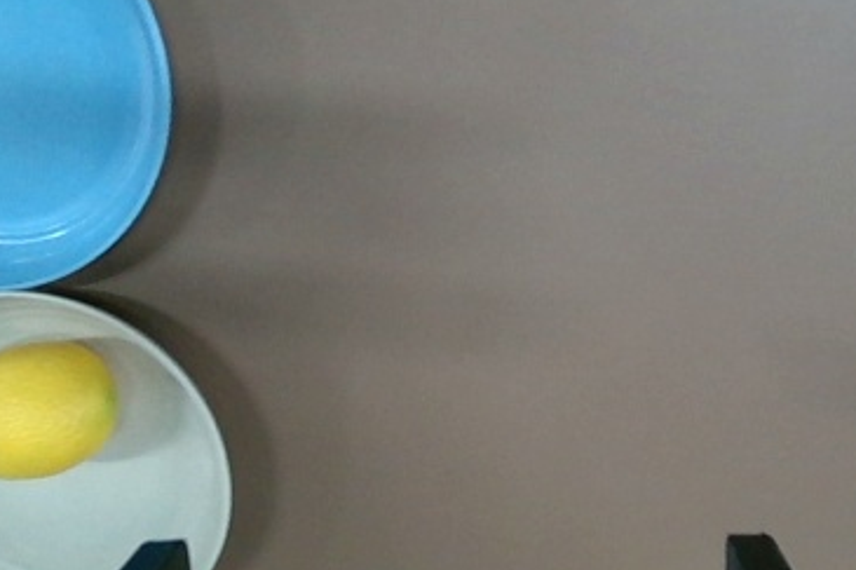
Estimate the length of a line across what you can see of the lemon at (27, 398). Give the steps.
True size ≈ 6.0 cm
Opposite edges: (24, 346), (33, 477)
Size in the image = √((33 - 24)² + (477 - 346)²) = 131 px
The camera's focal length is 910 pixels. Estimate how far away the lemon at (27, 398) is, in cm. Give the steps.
Depth = focal length × true size / size in the image = 910 × 6.0 / 131 = 41.7 cm
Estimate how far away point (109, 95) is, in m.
0.419
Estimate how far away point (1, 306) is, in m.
0.440
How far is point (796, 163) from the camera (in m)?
0.420
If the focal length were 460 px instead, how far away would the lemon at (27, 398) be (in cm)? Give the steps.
Depth = focal length × true size / size in the image = 460 × 6.0 / 131 = 21.1 cm
